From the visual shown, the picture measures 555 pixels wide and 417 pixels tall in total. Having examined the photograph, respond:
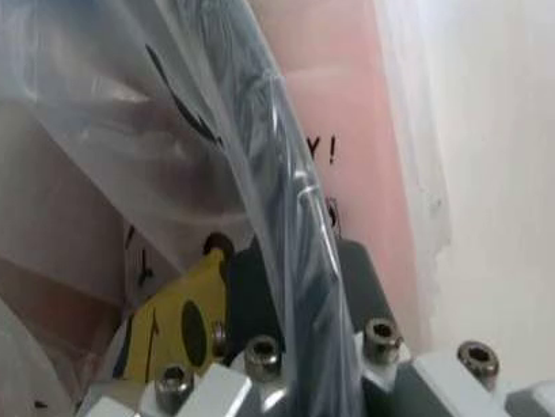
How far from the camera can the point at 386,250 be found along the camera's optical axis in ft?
0.956

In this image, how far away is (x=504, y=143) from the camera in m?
0.344

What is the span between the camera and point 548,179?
352 millimetres

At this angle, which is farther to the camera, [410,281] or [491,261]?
[491,261]

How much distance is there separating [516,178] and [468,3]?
0.351 ft

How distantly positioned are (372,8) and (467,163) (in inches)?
6.18

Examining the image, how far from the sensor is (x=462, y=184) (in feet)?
1.157

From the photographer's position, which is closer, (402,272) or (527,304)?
(402,272)

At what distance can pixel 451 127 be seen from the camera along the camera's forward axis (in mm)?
341

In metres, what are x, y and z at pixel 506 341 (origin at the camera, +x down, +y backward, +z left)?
(0.085, -0.389, -0.195)

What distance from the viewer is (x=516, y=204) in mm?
357

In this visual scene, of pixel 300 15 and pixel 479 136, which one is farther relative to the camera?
pixel 479 136

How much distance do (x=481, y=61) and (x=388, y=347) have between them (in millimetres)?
283

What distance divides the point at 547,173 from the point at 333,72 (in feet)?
0.649

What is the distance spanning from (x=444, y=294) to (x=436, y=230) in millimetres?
55

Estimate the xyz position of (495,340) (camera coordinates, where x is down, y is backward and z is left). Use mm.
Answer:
(85, -388, -185)

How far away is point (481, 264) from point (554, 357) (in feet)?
0.322

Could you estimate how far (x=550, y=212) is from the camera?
0.358 meters

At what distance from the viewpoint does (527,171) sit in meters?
0.350

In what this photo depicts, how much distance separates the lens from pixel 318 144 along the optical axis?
11.34 inches

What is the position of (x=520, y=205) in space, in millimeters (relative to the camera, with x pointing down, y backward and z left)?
(-1, -357, -187)
